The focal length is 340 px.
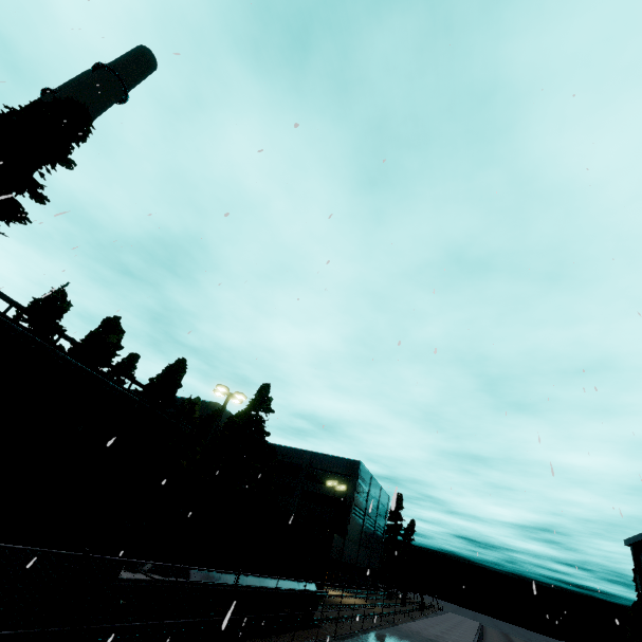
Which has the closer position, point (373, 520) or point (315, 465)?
point (315, 465)

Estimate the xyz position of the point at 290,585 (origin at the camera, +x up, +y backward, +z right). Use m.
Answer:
(-11.68, -14.64, -1.34)

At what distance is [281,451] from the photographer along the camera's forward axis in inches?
2184

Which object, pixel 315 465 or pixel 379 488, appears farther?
pixel 379 488

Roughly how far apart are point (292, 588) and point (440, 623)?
3620 cm

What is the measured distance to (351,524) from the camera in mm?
47482

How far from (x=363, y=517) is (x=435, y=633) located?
78.4ft

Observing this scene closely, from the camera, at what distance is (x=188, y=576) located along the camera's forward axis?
31.5ft

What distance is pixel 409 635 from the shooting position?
23.7 metres

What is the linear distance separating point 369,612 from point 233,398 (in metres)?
22.2

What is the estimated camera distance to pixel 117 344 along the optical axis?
1353 inches

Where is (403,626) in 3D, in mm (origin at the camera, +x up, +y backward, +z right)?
(-24592, -26729, 6536)

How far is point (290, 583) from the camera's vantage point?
1473 cm

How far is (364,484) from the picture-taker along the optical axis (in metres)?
52.7

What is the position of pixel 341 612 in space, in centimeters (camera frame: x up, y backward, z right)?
(-2063, -2346, 139)

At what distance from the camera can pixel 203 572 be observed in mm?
10211

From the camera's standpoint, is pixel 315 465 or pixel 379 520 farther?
pixel 379 520

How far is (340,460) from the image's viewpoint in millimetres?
51424

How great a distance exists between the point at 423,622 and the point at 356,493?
1699cm

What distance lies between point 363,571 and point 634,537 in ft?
124

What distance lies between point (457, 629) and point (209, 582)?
4248cm
